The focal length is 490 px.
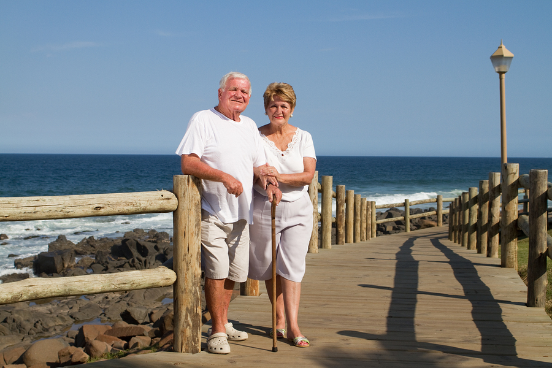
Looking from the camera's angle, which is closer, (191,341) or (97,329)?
(191,341)

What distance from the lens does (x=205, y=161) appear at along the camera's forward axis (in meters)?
3.13

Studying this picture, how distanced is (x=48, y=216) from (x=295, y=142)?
167cm

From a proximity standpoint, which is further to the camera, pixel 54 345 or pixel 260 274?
pixel 54 345

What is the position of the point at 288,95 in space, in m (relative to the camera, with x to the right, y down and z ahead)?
(0.09, -0.61, 3.37)

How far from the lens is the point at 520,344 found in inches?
131

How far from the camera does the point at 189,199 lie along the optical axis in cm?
304

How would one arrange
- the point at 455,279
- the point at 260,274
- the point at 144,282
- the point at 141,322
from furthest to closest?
the point at 141,322 > the point at 455,279 > the point at 260,274 > the point at 144,282

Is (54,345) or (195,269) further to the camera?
(54,345)

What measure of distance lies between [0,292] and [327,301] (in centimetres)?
281

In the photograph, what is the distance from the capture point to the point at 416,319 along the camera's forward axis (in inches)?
155

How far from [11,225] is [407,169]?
57345 millimetres

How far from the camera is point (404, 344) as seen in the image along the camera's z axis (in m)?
3.35

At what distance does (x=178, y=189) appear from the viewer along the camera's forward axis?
9.92 feet

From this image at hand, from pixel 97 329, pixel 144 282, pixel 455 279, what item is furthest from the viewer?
pixel 97 329

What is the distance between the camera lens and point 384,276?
5.64 m

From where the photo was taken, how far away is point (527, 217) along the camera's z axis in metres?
5.14

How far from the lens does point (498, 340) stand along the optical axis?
3.42 metres

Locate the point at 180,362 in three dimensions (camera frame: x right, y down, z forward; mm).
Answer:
(-577, 1078, 2957)

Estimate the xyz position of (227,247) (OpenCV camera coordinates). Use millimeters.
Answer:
(-321, 418, 3221)

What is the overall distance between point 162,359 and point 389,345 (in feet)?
4.94

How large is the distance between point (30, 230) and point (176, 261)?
19686mm

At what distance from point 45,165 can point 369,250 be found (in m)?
72.3
